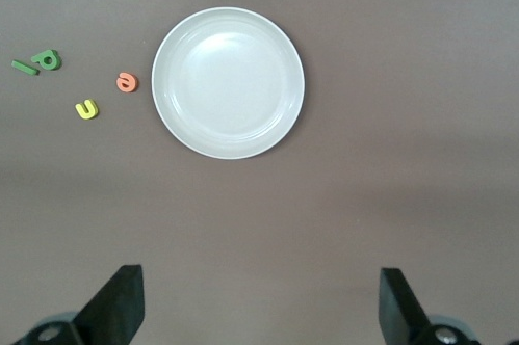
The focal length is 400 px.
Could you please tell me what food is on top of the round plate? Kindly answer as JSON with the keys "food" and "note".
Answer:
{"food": null, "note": "The round plate is empty; there is no food on it."}
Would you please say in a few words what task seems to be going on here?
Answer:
Possibly moving small letters to a plate.
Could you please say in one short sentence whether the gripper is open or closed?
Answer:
The gripper is open.
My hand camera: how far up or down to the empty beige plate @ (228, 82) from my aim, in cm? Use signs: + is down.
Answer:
-8.0
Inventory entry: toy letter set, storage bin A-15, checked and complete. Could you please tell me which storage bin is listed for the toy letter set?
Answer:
Storage bin A-15.
